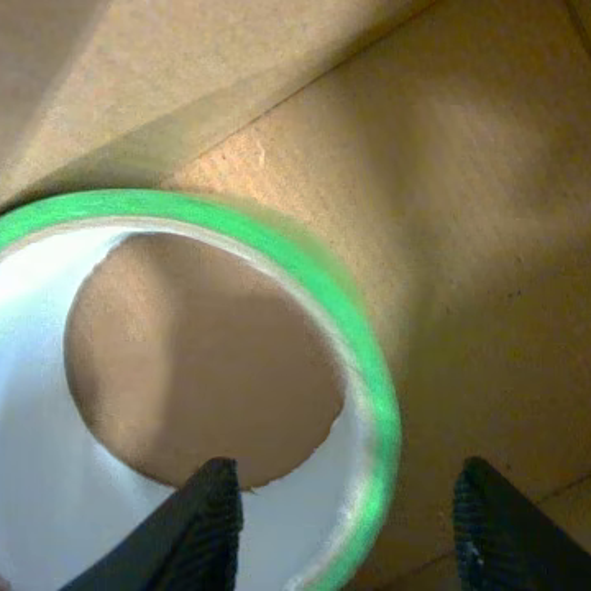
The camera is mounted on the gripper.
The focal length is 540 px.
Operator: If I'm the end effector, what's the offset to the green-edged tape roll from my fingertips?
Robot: left 0.045 m, up 0.044 m, forward 0.027 m
